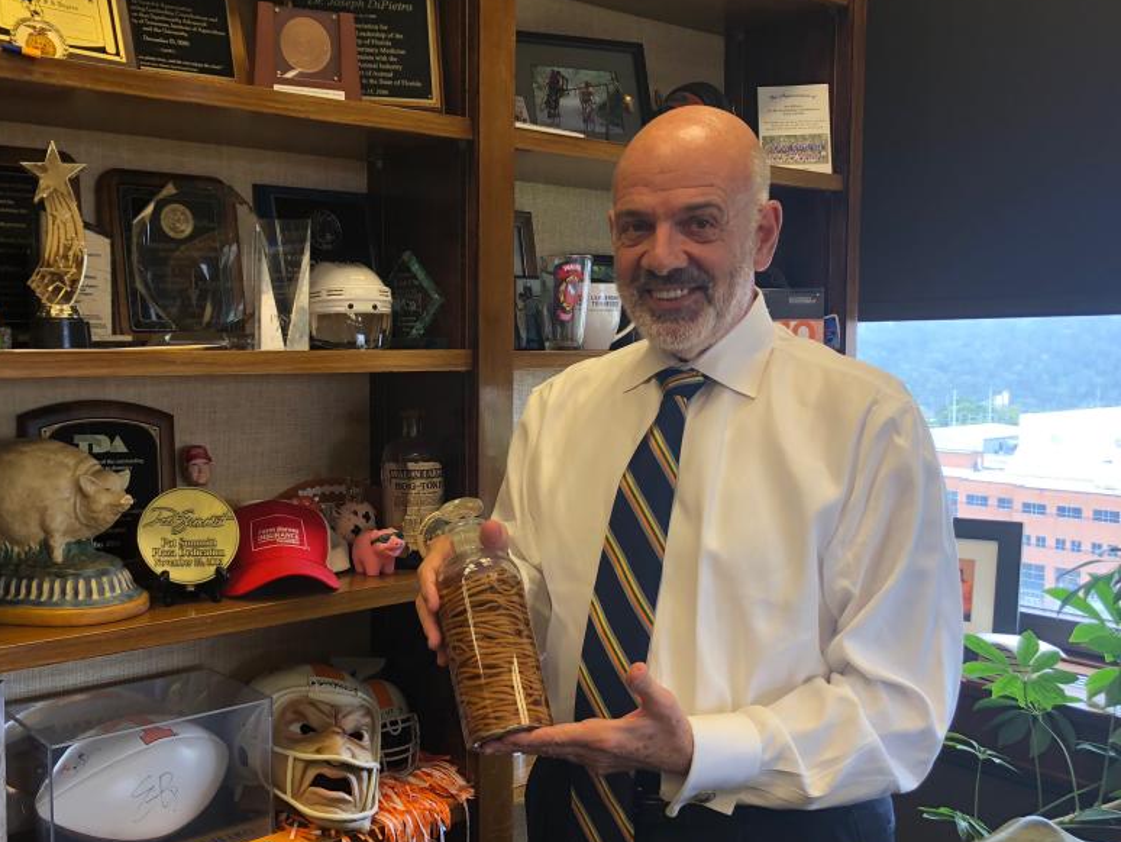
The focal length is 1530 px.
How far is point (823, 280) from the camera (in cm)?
254.9
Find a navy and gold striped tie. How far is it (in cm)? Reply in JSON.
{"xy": [624, 632], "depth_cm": 171.9}
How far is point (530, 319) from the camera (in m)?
2.25
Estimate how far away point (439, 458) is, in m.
2.11
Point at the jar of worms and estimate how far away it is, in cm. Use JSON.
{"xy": [485, 631], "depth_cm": 161.5}
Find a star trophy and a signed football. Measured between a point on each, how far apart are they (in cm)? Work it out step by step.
Star trophy: at (58, 257), depth ≈ 179.5 cm
Signed football: at (133, 780), depth ≈ 183.5 cm
Gap in the image plane ≈ 62.8 cm
Depth gap = 183.5 - 179.5 = 4.0 cm
Straight-line distance = √(gap in the image plane² + depth gap²) = √(62.8² + 4.0²) = 62.9 cm
